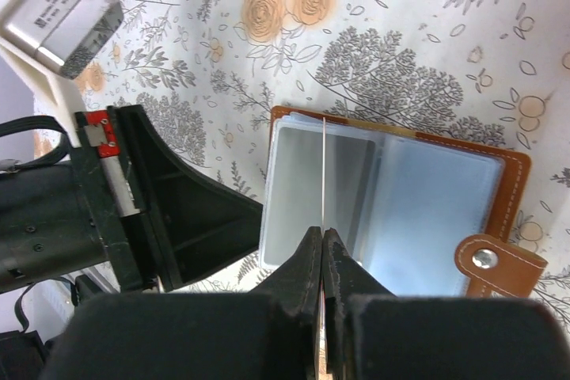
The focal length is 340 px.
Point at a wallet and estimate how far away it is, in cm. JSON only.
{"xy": [414, 191], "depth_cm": 18.1}
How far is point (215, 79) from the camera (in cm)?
26.6
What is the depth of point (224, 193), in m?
0.202
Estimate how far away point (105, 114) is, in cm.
14.9
